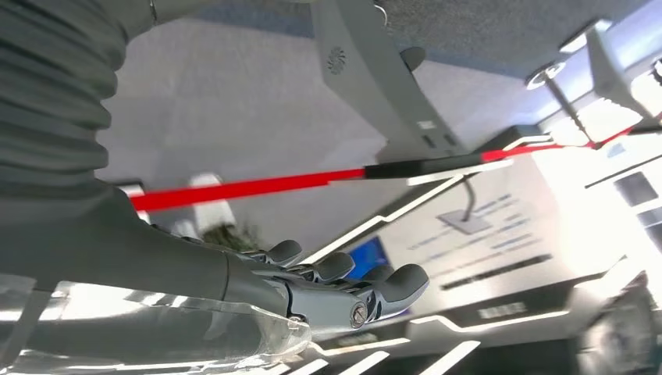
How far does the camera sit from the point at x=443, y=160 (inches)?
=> 38.2
